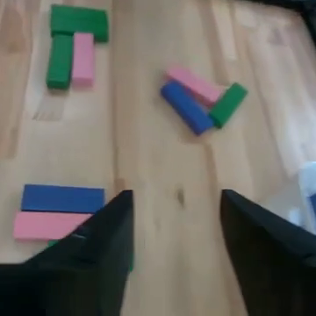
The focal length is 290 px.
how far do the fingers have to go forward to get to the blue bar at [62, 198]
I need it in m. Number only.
0.140
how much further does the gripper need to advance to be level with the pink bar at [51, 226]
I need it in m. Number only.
0.120
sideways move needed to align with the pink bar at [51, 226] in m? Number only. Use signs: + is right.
-0.104
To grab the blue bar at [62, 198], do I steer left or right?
left
